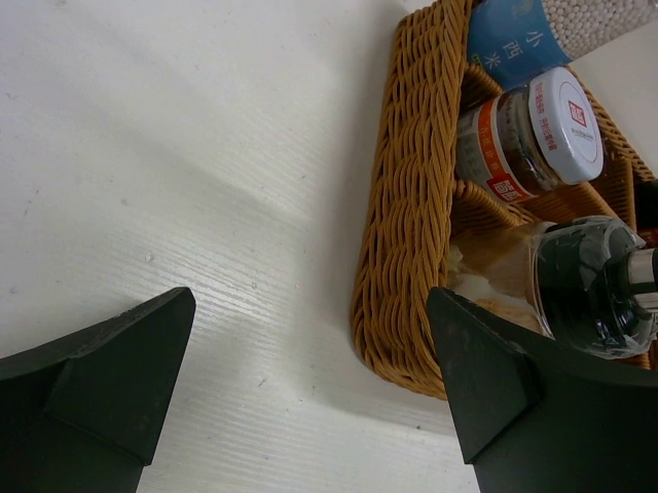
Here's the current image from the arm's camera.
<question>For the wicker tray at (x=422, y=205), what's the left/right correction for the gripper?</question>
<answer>Right by 5.5 cm</answer>
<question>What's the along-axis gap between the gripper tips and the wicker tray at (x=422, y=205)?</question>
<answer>6.2 cm</answer>
